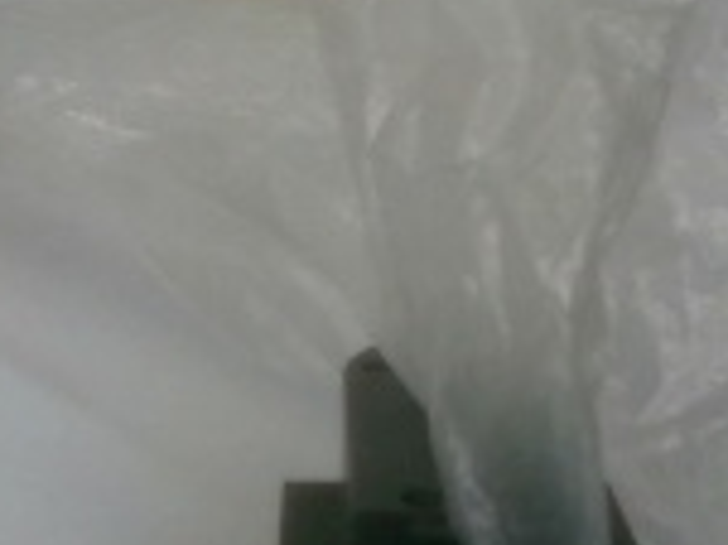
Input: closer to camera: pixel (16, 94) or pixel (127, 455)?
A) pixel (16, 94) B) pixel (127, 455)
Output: B
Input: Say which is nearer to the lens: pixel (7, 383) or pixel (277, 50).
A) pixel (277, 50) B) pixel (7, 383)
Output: B
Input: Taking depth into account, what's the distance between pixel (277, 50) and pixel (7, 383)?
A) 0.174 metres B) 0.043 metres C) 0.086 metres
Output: C
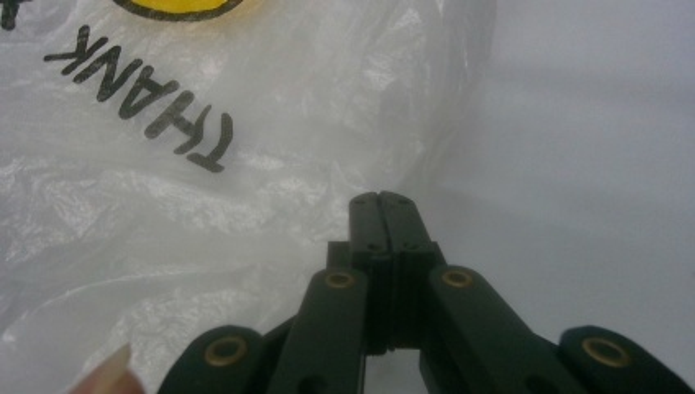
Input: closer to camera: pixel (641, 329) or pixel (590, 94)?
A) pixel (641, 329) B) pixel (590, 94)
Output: A
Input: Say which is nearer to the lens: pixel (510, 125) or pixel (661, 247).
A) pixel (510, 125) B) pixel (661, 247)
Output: B
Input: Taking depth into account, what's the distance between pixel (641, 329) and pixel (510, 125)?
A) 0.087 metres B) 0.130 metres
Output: A
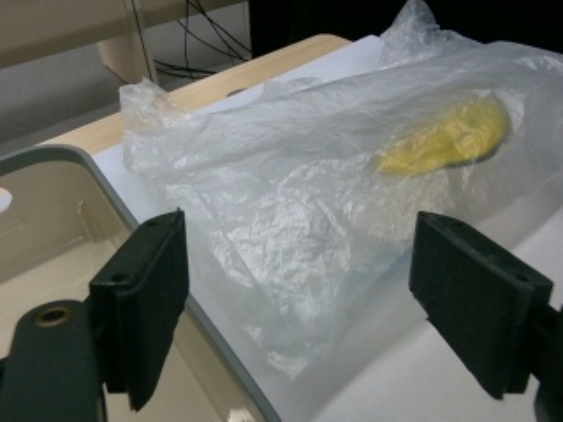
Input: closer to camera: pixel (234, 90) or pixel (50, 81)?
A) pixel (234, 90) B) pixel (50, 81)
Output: A
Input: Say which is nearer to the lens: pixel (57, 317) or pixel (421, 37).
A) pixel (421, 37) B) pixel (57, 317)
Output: B
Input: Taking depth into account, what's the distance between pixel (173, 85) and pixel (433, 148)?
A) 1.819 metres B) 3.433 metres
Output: A
